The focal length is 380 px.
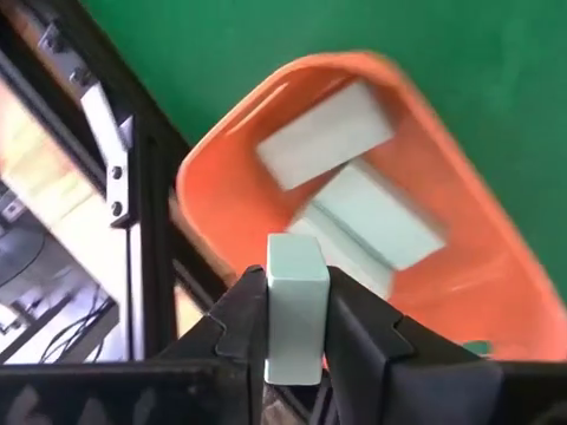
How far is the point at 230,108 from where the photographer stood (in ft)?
0.684

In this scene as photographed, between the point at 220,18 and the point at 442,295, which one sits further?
the point at 442,295

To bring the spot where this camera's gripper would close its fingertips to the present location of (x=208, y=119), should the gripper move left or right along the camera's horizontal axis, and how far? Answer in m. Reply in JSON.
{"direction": "left", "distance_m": 0.046}

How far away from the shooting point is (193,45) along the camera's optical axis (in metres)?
0.193

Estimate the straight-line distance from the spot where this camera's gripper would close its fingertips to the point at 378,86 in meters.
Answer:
0.093

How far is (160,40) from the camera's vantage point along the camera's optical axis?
195 mm

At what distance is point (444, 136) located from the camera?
15.3cm

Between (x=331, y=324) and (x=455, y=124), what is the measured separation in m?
0.134

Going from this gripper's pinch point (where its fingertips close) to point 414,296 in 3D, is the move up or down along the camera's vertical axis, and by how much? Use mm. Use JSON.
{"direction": "down", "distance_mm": 32}

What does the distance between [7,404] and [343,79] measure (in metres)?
0.161

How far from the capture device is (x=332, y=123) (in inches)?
6.66

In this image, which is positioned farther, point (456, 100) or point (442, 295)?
point (442, 295)

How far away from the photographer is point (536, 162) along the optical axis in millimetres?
188

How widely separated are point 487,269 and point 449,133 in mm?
82

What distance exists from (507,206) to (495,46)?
0.082 metres

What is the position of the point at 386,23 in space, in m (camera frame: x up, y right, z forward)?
(0.082, 0.044, 0.168)

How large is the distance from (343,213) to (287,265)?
0.111m

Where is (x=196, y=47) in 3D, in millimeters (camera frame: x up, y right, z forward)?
(84, -45, 194)

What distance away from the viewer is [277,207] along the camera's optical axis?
0.714 ft

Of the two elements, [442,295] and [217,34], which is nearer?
[217,34]

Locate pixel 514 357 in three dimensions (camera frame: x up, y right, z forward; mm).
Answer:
(-75, 119, 205)

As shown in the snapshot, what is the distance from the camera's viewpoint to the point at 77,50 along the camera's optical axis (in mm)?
190

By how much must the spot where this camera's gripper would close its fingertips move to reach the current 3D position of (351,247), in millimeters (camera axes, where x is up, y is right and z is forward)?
(1, 33, 98)

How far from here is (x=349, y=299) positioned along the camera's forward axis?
3.36 inches

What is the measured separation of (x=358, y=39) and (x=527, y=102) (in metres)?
0.079
